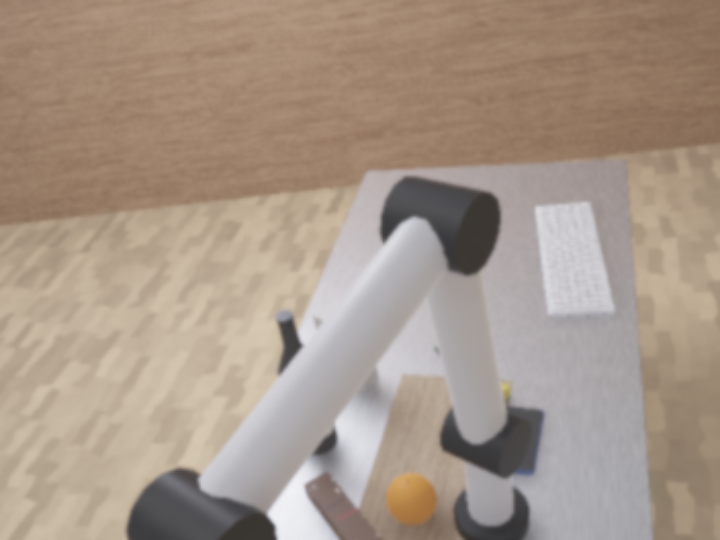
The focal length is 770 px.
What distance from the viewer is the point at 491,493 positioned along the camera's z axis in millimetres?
1131

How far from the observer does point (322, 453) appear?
1.402m

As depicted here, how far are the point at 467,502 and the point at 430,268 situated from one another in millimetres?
568

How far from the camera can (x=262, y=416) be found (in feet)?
2.283

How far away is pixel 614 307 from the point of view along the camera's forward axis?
162.2 cm

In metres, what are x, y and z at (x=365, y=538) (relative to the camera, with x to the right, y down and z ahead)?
(0.008, 0.426, 1.188)

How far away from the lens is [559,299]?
5.401 ft

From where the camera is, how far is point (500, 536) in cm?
115.6

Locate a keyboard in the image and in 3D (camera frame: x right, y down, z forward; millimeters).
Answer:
[573,262], at (477, -13, 1752)

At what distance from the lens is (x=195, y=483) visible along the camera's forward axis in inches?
26.15

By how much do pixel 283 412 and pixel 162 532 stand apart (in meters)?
0.149

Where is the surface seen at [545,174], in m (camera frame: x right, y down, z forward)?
(0.495, -0.250, 2.125)

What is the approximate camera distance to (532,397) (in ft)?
4.732

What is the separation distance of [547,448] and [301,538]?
454 millimetres

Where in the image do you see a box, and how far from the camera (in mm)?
(344, 520), 1224 mm

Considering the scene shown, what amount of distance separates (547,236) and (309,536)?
0.951 m
